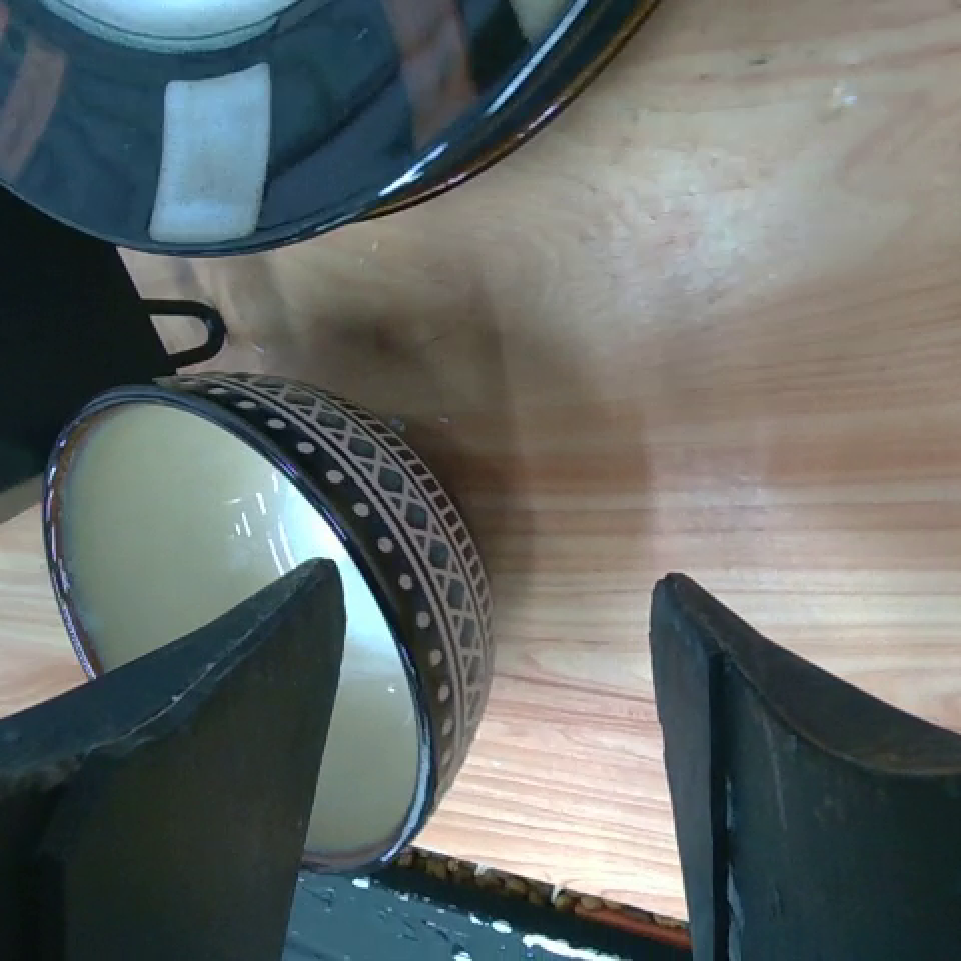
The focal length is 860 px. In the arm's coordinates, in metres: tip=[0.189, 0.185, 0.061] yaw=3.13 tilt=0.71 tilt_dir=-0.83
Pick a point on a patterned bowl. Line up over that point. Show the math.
Patterned bowl: pixel (227, 475)
Spot straight below the gripper: (612, 489)
Offset right in the image: about -0.080 m
Offset up in the image: about -0.001 m
Image right, in the arm's axes = (cos(yaw), sin(yaw)) = (cos(3.13), sin(3.13)) = (-1.000, 0.012)
Image up, in the arm's axes = (-sin(yaw), cos(yaw)) = (-0.012, -1.000)
Move = offset right * image right + offset up * image up = -0.080 * (-1.000, 0.012) + (-0.001) * (-0.012, -1.000) = (0.080, 0.000) m
New position = tip + move = (0.189, 0.185) + (0.080, 0.000) = (0.269, 0.185) m
Length of the move = sqrt(0.080^2 + 0.000^2) = 0.080 m
Lined up before the move (within 0.02 m)? 0.080 >= 0.02, so no
